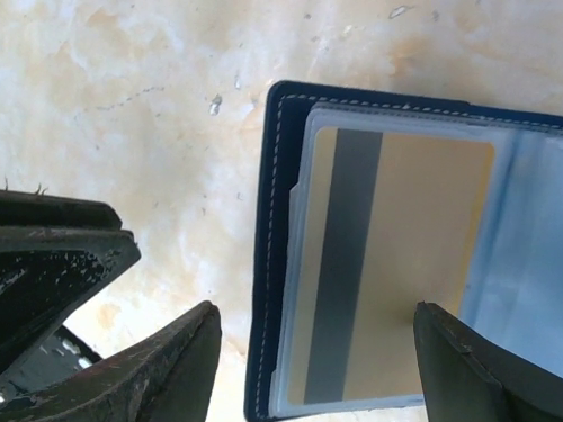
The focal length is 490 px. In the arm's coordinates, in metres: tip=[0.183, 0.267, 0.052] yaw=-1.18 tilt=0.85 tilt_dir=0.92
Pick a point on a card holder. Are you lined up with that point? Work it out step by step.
Card holder: pixel (533, 140)
Going straight down, the gripper lands at: (319, 310)
Offset right in the picture ≈ 0.053 m
Offset up in the picture ≈ 0.052 m
Picture right, in the arm's axes = (cos(yaw), sin(yaw)) = (cos(-1.18), sin(-1.18)) = (0.381, -0.925)
Picture up, in the arm's axes = (-sin(yaw), cos(yaw)) = (0.925, 0.381)
Move = offset right × picture right + offset up × picture up = 0.053 × (0.381, -0.925) + 0.052 × (0.925, 0.381) = (0.068, -0.029) m
Target = tip + move = (0.183, 0.267) + (0.068, -0.029) = (0.251, 0.238) m
Length of the move = √(0.068² + (-0.029)²) = 0.074 m
Lined up (within 0.02 m)? 0.074 ≥ 0.02, so no
